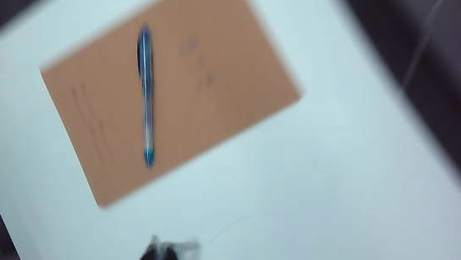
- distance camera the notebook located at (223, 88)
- 16.5 inches
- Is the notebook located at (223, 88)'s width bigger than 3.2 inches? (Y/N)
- Y
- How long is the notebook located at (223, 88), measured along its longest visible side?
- 9.8 inches
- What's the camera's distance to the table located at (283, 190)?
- 15.7 inches
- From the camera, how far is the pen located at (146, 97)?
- 16.9 inches
